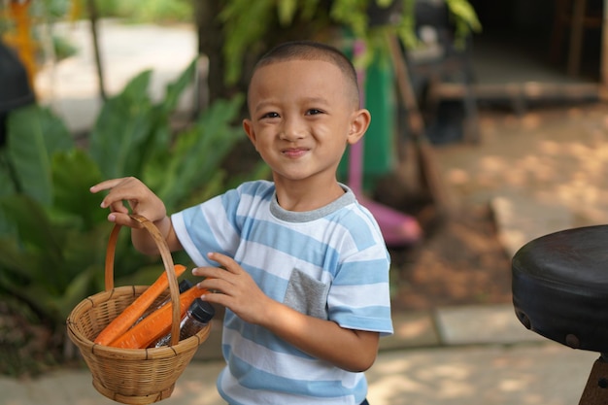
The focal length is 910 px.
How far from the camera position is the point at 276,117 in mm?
1932

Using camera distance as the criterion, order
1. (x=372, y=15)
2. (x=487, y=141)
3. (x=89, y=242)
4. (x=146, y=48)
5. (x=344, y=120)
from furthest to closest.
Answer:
(x=146, y=48), (x=487, y=141), (x=372, y=15), (x=89, y=242), (x=344, y=120)

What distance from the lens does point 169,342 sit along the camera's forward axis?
79.0 inches

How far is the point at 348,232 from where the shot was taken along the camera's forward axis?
1.94 meters

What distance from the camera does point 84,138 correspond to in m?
8.46

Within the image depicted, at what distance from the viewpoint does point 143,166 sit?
188 inches

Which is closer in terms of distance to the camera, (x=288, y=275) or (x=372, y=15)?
(x=288, y=275)

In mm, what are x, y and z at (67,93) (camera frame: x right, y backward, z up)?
(-2805, -10797, 1290)

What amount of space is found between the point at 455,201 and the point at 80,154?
344 cm

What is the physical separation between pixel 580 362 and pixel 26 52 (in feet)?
17.2

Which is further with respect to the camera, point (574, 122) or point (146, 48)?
point (146, 48)

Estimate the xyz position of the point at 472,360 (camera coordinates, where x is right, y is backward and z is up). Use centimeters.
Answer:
(82, -446, -77)

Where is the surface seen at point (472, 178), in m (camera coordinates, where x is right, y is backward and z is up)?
(1.37, -7.38, 0.20)

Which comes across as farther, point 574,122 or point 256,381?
point 574,122

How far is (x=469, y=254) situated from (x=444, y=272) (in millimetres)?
273

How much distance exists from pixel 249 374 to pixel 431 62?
664 centimetres

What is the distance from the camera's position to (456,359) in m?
4.48

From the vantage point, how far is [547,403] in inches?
156

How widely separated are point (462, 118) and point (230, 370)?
264 inches

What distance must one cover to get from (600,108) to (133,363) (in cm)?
788

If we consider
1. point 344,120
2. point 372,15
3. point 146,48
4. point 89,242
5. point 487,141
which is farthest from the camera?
point 146,48

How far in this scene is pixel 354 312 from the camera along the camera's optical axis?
1889mm

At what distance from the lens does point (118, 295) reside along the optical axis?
2166 mm
